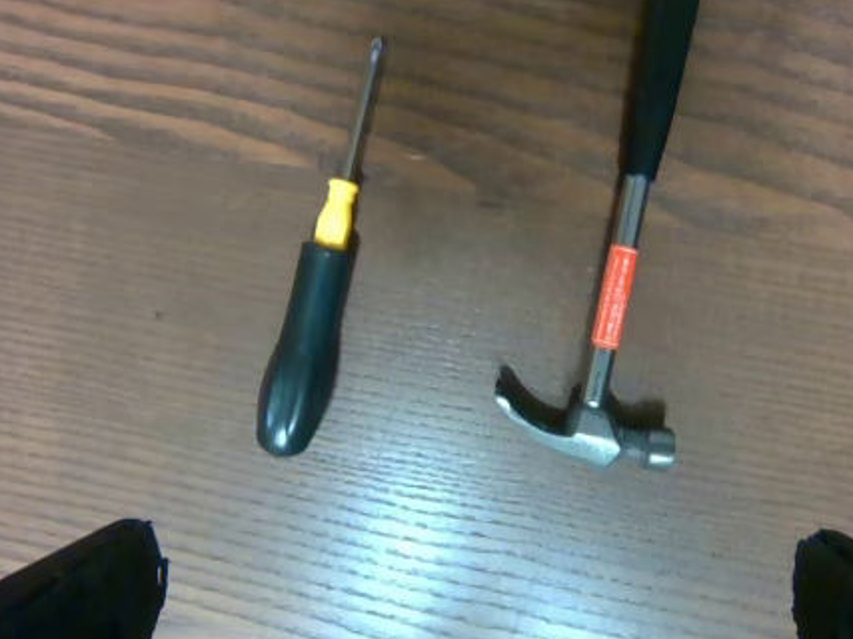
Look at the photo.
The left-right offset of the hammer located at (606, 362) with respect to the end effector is 4.5 cm to the right.
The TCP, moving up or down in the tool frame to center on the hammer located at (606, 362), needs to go 3.8 cm down.
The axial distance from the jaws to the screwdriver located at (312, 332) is 13.2 cm.
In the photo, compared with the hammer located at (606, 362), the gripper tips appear lower.
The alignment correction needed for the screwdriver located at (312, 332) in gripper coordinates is 5.8 cm to the left and 2.7 cm down.
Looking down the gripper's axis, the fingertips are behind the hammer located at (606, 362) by 13.0 cm.
